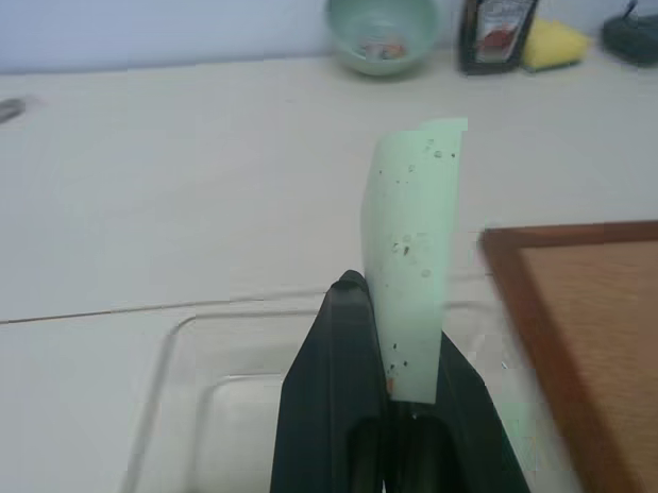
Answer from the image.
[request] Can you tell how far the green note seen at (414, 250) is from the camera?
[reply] 0.068m
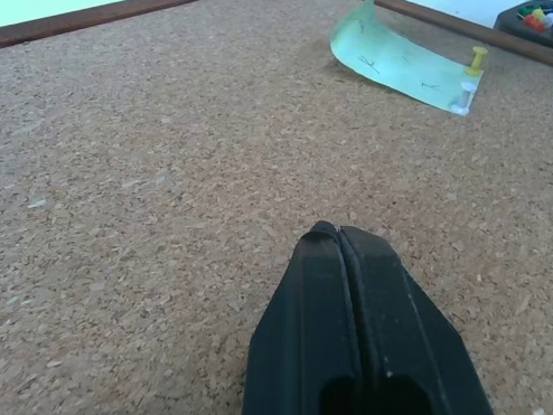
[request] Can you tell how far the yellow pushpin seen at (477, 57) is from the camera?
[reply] 0.203m
